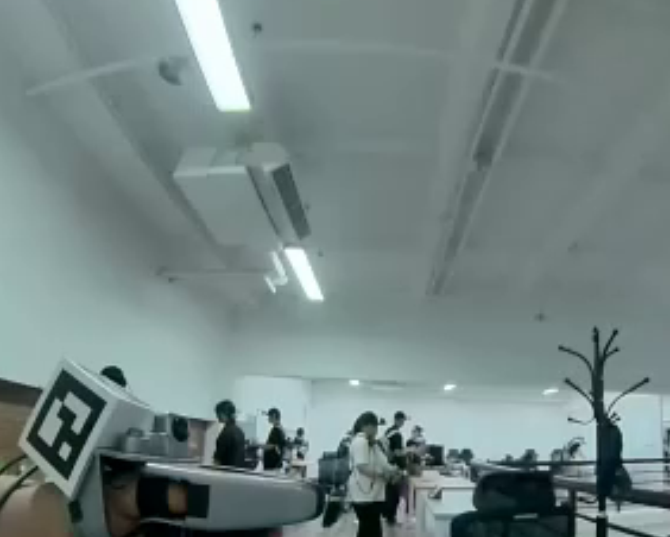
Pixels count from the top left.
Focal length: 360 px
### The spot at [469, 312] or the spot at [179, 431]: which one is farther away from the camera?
The spot at [469, 312] is more distant.

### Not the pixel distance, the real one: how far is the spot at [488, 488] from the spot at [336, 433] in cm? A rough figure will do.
The distance is about 435 centimeters.

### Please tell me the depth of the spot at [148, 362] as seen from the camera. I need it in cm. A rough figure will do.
Around 381 centimeters.

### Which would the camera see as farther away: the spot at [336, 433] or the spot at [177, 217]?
My answer is the spot at [336, 433].

